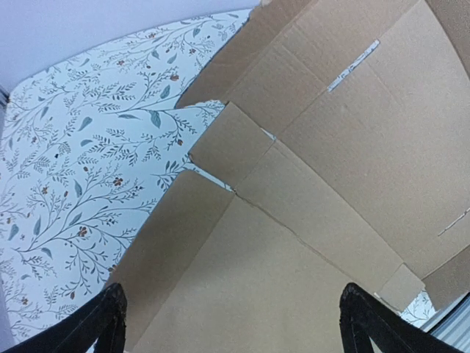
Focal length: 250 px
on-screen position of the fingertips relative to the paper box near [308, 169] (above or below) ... below
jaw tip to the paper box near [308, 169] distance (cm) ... 15
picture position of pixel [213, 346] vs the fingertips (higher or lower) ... lower
